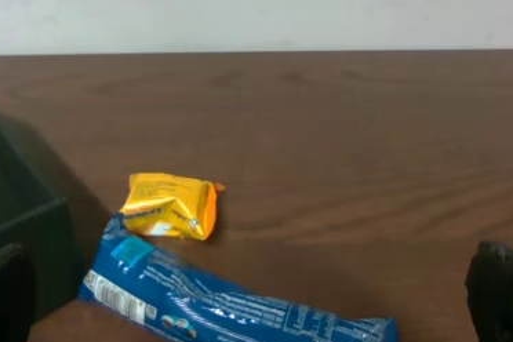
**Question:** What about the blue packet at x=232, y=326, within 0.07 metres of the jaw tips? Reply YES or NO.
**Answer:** NO.

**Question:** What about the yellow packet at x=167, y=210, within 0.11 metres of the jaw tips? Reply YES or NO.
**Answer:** NO.

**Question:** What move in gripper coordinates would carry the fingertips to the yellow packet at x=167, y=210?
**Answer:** Left 0.057 metres; down 0.118 metres; forward 0.180 metres.

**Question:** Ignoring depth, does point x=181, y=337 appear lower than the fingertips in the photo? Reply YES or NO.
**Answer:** YES.

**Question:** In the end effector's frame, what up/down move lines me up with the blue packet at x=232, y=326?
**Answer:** Down 0.118 metres.

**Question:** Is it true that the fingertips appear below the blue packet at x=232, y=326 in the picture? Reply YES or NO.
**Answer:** NO.

